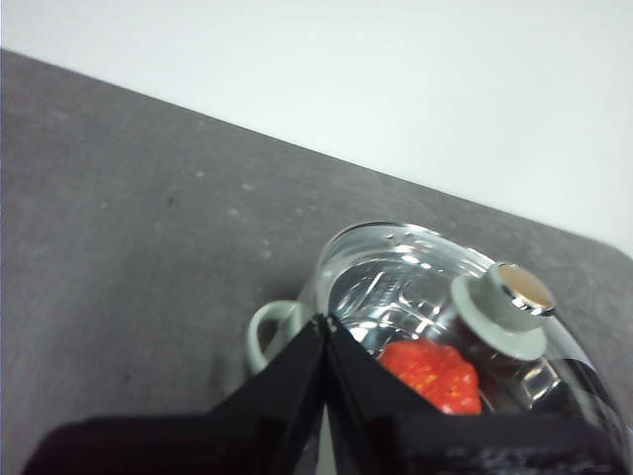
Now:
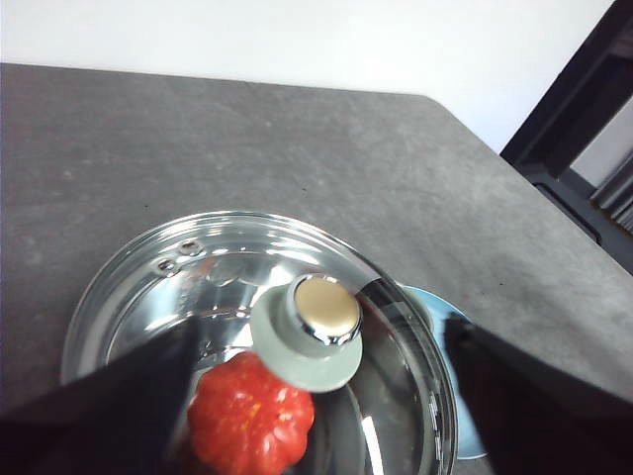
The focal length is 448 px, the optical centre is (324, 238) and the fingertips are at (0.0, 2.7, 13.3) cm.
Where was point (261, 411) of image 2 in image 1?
[436, 381]
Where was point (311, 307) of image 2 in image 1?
[511, 281]
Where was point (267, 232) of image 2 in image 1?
[460, 263]
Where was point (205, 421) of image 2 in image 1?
[388, 369]
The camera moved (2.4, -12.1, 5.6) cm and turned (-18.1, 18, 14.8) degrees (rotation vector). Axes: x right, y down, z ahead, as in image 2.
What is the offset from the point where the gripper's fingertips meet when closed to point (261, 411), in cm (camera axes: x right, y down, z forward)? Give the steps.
In image 1: (436, 381)
Lens distortion: small
Without the rotation = (436, 381) rotated by (18.1, -18, -14.8) degrees = (304, 220)
Parallax in y = 220 − 411 = -191 px
Pixels from centre = 220 − 238 = -18 px
Depth = (focal length × move down − pixels from centre × move ahead) / parallax = (448 × (-12.1) − (-18) × 5.6) / (-191) = (-5420.8 − (-100.8)) / (-191) = -5320 / (-191) = 27.9 cm
Right of the camera = (x − centre x) × depth / focal length = (261 − 324) × 27.9 / 448 = -3.9 cm
Down from the camera = (y − centre y) × depth / focal length = (411 − 238) × 27.9 / 448 = 10.8 cm
Offset = (right, down, depth) − fingertips = (-3.9, 10.8, 27.9) − (0.0, 2.7, 13.3) = (-3.9, 8.1, 14.6) cm
Would closing now pinch that exact spot? no
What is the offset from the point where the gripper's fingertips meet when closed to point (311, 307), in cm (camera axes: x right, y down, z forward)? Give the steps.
In image 1: (511, 281)
Lens distortion: small
Without the rotation = (511, 281) rotated by (18.1, -18, -14.8) degrees = (351, 110)
Parallax in y = 110 − 307 = -197 px
Pixels from centre = 110 − 238 = -128 px
Depth = (focal length × move down − pixels from centre × move ahead) / parallax = (448 × (-12.1) − (-128) × 5.6) / (-197) = (-5420.8 − (-716.8)) / (-197) = -4704 / (-197) = 23.9 cm
Right of the camera = (x − centre x) × depth / focal length = (311 − 324) × 23.9 / 448 = -0.7 cm
Down from the camera = (y − centre y) × depth / focal length = (307 − 238) × 23.9 / 448 = 3.7 cm
Offset = (right, down, depth) − fingertips = (-0.7, 3.7, 23.9) − (0.0, 2.7, 13.3) = (-0.7, 1.0, 10.6) cm
Would closing now pinch that exact spot? no
